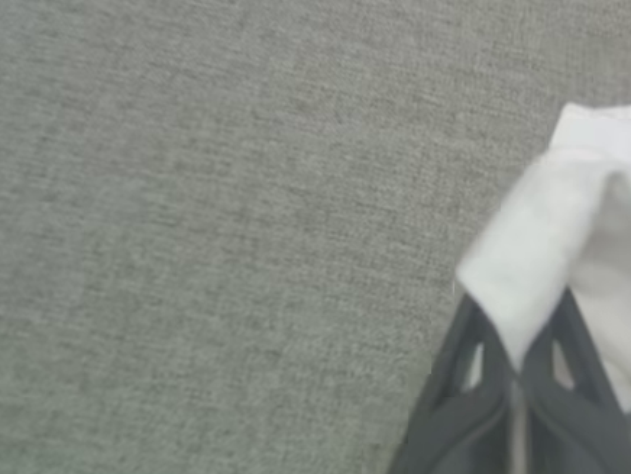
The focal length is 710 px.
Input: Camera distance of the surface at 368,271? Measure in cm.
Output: From the viewpoint of this photo, the surface at 368,271 is 15.2 cm away.
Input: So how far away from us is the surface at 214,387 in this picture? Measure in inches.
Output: Measured from the camera, the surface at 214,387 is 5.6 in away.
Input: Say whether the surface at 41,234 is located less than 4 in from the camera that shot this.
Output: No
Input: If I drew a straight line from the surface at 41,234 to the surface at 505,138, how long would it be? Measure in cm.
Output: The real-world distance between the surface at 41,234 and the surface at 505,138 is approximately 9.9 cm.
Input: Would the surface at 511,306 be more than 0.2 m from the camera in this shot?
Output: No
